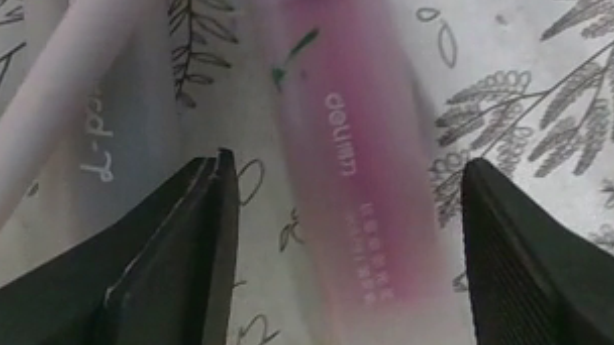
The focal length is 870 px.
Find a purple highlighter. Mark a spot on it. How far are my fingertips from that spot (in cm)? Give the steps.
Where the fingertips would meet: at (344, 167), depth ≈ 14.9 cm
Purple highlighter: at (356, 150), depth ≈ 14.4 cm
Forward = object depth − fingertip depth = 14.4 − 14.9 = -0.5 cm
Right of the fingertips ≈ 0.2 cm
Down from the fingertips ≈ -0.3 cm
Distance = √(forward² + right² + down²) = √((-0.5)² + 0.2² + (-0.3)²) = 0.6 cm
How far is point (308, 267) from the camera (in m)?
0.157
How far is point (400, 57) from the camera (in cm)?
14.9
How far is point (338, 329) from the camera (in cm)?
14.9
